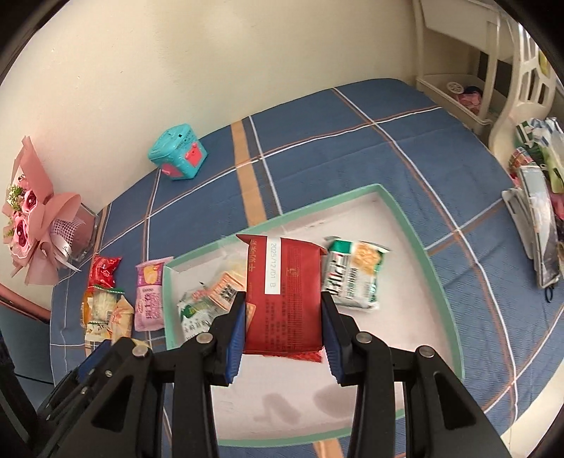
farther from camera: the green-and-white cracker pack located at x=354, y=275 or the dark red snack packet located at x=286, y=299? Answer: The green-and-white cracker pack
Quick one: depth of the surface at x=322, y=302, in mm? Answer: 108 millimetres
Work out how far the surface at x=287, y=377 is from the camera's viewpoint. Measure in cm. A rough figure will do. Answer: 19 centimetres
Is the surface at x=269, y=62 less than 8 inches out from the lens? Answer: Nope
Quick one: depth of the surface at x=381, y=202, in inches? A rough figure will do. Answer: 9 inches
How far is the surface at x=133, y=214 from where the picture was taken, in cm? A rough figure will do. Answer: 38 centimetres
